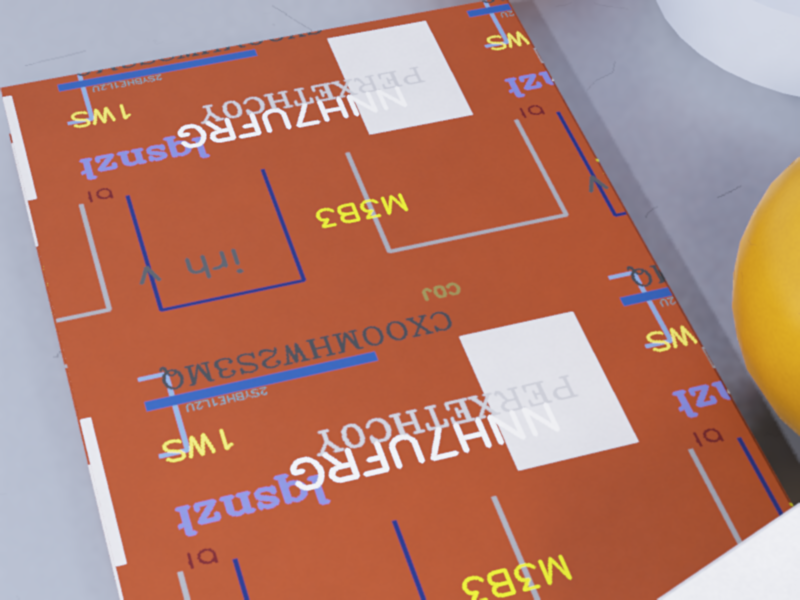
| closer to viewer pixel column 748, row 518 vs pixel column 546, row 198 | Pixel column 748, row 518 |
| depth at pixel column 554, row 505 | 34.9 centimeters |
| pixel column 345, row 113 distance to camera | 42.7 centimeters |
| range to pixel column 744, row 296 | 35.7 centimeters |
| pixel column 663, row 334 depth from viewpoint | 38.0 centimeters |
| pixel column 542, row 197 range from camera | 40.8 centimeters |
